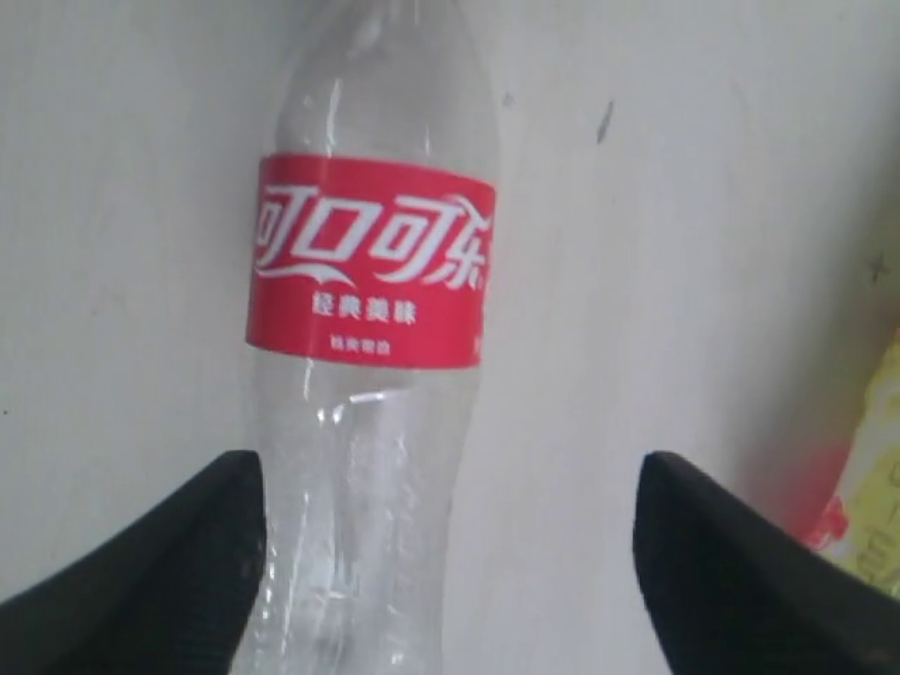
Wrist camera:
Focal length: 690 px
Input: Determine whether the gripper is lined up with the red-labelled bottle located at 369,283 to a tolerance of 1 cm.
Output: Nope.
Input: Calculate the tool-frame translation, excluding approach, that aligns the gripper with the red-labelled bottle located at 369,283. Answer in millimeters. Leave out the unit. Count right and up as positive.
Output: (-18, 26)
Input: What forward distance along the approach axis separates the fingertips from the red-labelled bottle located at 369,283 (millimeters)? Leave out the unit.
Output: 45
